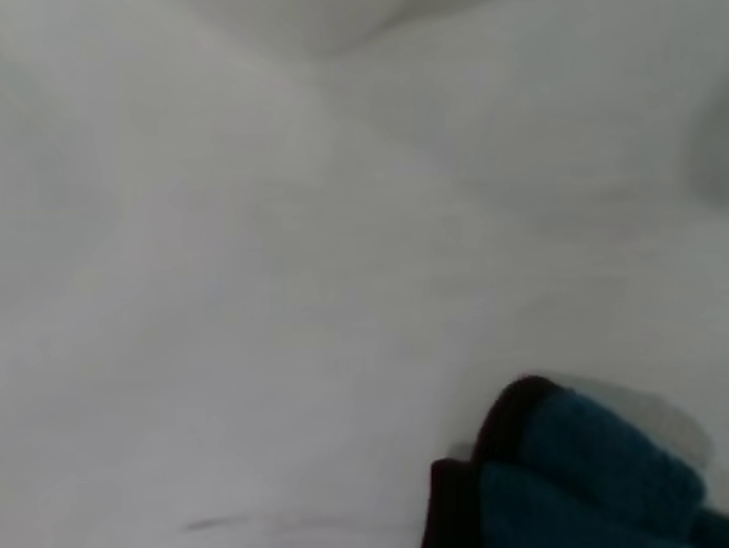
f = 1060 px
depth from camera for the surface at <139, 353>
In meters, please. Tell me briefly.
Looking through the camera, the surface at <139, 353> is about 0.227 meters away.
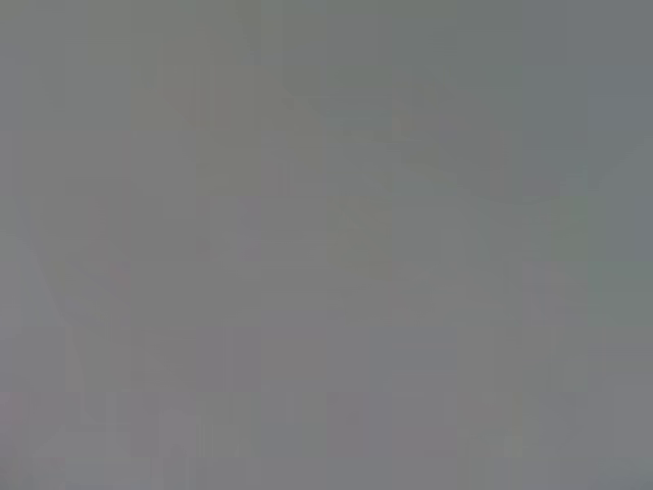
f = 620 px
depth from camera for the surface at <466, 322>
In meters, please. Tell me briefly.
Looking through the camera, the surface at <466, 322> is about 0.268 meters away.
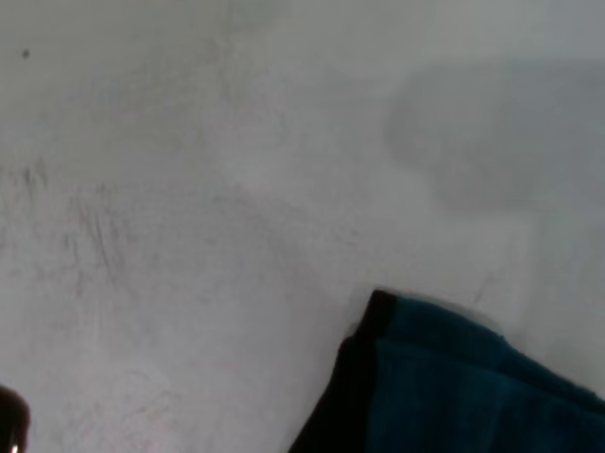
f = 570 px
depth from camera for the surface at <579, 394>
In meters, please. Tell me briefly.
Looking through the camera, the surface at <579, 394> is about 0.195 meters away.
